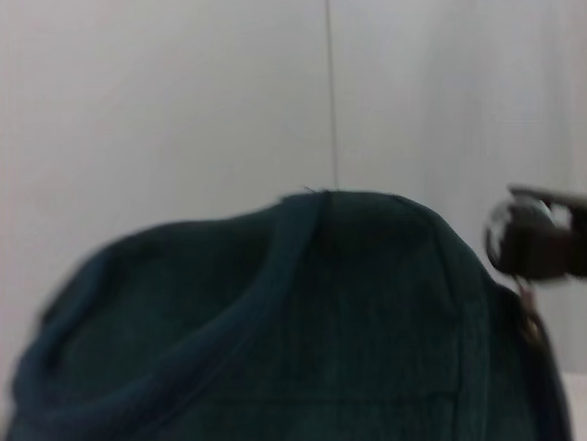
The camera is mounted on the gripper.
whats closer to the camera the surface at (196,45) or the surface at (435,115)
The surface at (196,45).
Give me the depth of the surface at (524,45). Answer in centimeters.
114.4 centimetres.
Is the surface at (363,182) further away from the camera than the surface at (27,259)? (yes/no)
Yes.
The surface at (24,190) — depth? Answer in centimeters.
46.8 centimetres.
